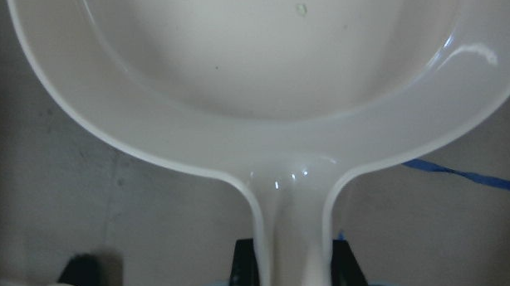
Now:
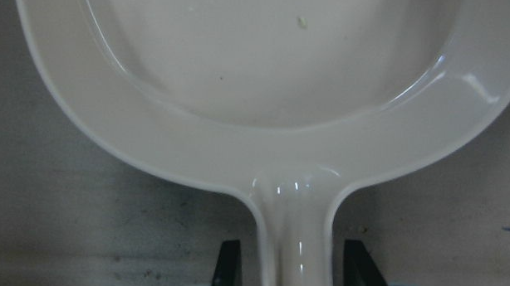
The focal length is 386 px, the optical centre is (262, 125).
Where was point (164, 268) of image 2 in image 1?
on the gripper
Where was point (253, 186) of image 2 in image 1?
moved
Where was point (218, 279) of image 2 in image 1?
on the gripper
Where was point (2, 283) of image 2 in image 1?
out of view
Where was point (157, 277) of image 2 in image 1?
on the gripper
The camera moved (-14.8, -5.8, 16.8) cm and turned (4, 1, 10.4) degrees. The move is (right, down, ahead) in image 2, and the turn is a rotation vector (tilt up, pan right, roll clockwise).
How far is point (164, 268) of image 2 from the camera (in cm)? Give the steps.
Match in image 1: it moves with the camera, so can't triangulate
Depth by eye ≈ 13.4 cm
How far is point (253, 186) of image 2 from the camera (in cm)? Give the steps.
Match in image 1: it moved, so can't triangulate
Depth by eye ≈ 17.3 cm
